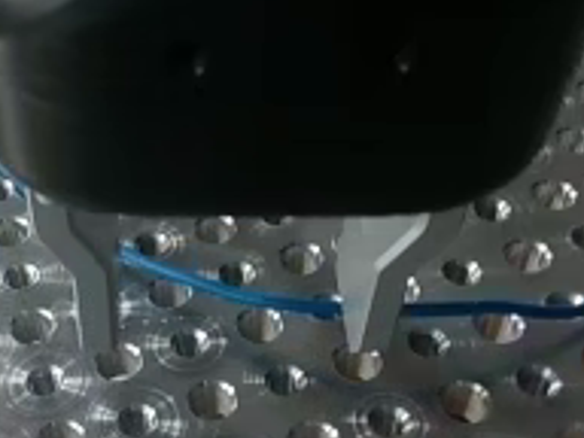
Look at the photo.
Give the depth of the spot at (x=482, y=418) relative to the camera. Close to 16.6 centimeters.
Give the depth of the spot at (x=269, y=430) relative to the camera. Close to 16.2 centimeters.
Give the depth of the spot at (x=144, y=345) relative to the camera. Close to 17.5 centimeters.
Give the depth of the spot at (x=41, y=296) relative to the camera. Close to 18.3 centimeters.
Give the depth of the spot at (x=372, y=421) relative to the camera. Close to 16.5 centimeters.
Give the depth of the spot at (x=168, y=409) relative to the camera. Close to 16.4 centimeters.
